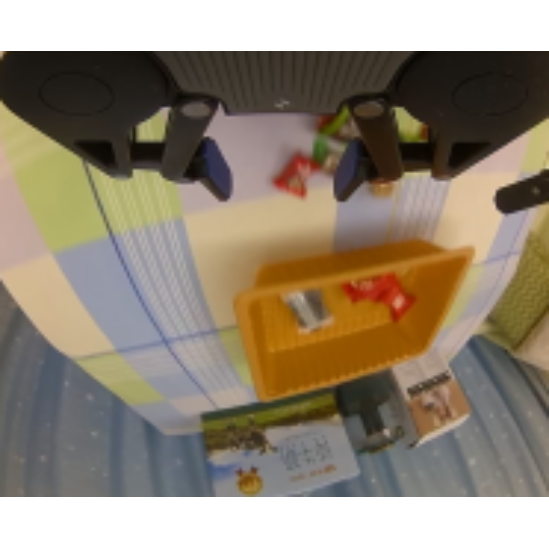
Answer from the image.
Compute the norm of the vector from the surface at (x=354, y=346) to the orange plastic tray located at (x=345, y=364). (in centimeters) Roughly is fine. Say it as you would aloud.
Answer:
Three centimetres
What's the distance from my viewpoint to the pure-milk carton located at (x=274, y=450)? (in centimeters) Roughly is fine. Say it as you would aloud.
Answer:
Forty-nine centimetres
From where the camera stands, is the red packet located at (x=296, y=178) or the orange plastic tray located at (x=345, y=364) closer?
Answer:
The red packet
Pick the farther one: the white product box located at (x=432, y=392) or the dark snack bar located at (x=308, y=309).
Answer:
The white product box
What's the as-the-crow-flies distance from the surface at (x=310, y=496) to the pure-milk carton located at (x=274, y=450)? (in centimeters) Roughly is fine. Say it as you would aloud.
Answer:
Twenty-two centimetres
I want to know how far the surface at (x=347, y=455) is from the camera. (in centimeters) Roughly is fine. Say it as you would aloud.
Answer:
Forty-seven centimetres
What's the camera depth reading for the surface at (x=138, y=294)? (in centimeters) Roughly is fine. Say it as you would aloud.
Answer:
Thirty-one centimetres
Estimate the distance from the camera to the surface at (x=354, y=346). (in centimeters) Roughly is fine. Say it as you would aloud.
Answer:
Forty-two centimetres
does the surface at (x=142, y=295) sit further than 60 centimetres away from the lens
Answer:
No
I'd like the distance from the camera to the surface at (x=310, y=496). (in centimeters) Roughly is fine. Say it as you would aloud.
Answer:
Fifty-five centimetres
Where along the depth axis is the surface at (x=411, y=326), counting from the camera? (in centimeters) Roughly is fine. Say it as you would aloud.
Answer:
Forty-two centimetres
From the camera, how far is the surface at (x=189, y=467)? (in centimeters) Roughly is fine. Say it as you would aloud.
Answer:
Sixty-two centimetres
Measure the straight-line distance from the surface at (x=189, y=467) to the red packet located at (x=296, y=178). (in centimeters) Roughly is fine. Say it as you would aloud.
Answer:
Seventy-four centimetres
